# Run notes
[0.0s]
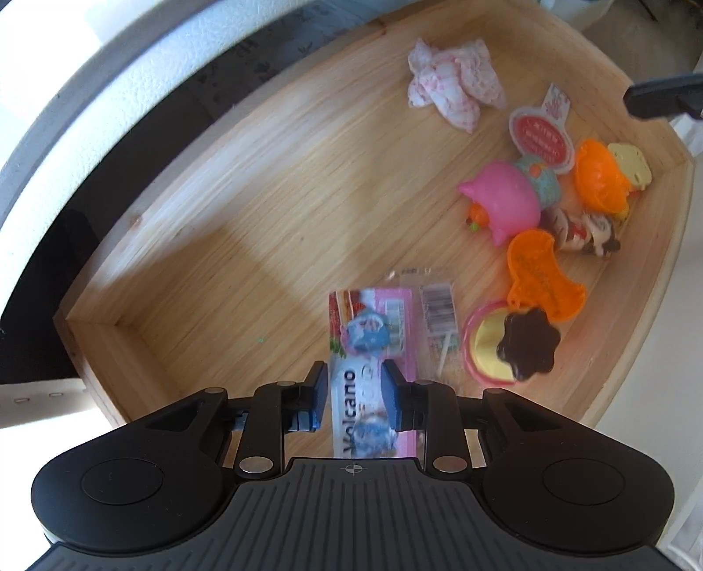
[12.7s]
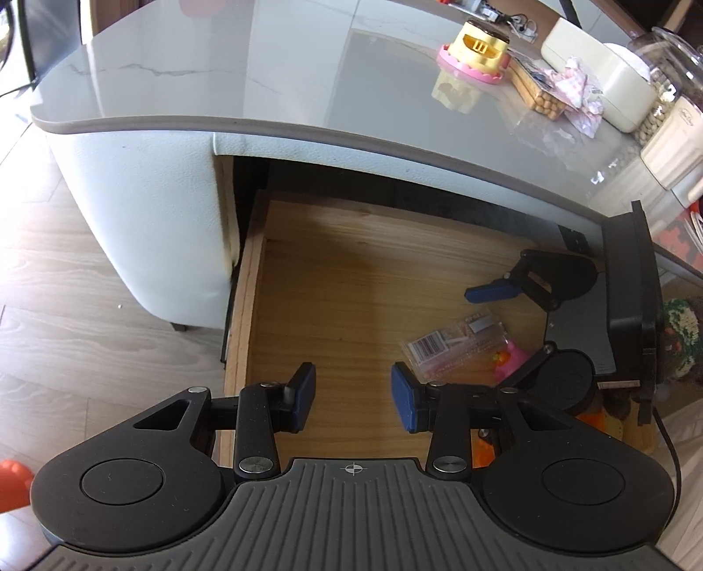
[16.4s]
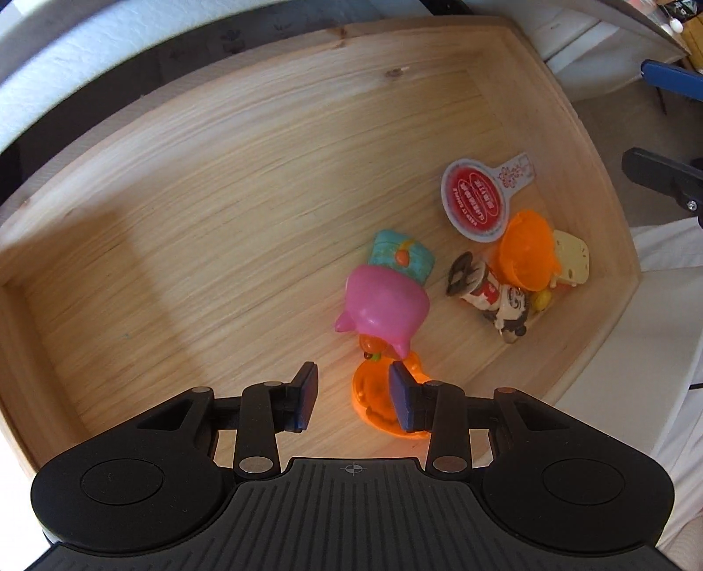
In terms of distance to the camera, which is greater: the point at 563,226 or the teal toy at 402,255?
the point at 563,226
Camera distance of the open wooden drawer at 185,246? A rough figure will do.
~7 inches
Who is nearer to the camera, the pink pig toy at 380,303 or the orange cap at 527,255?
the pink pig toy
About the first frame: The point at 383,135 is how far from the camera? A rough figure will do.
~7 inches
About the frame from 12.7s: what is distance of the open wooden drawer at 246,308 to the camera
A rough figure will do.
~7 inches
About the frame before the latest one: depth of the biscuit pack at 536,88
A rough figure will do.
~7 inches
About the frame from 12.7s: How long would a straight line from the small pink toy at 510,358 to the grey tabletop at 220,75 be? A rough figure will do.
~12 inches
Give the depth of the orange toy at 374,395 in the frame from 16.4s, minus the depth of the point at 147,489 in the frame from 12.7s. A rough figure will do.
5 inches
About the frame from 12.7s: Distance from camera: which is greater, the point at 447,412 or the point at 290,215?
the point at 290,215
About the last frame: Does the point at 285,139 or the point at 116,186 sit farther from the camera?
the point at 285,139
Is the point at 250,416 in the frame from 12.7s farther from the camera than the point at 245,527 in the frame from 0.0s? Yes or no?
yes
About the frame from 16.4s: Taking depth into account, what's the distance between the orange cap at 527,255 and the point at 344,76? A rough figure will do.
~6 inches
